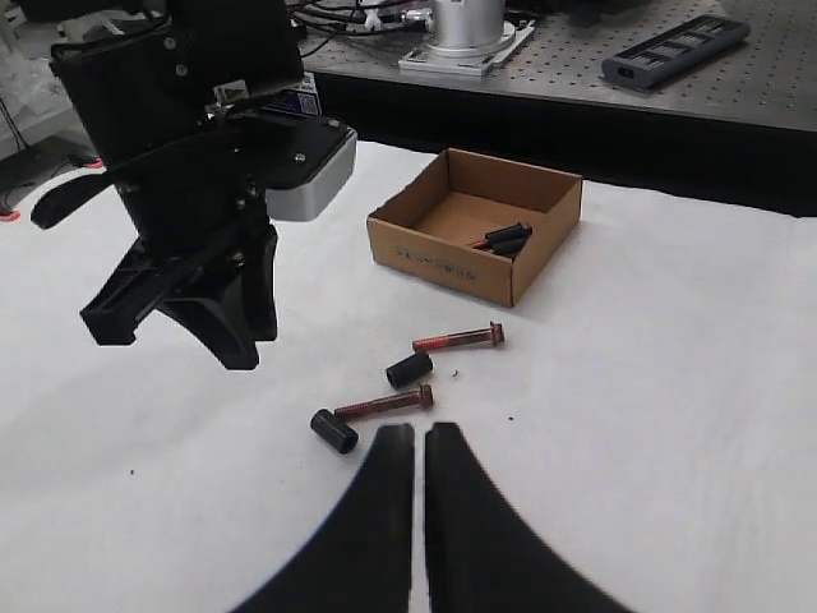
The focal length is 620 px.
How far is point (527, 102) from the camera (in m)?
0.728
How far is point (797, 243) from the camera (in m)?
0.561
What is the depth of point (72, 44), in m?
0.264
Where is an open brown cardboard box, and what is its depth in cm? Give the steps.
Position in the image: (441, 262)
Endpoints: (396, 194), (559, 247)
Size in pixels = √((559 - 396)² + (247 - 194)²) = 171 px
Real size ≈ 16.3 cm
Depth = focal length · real size / size in pixels = 620 · 16.3 / 171 = 59.1 cm
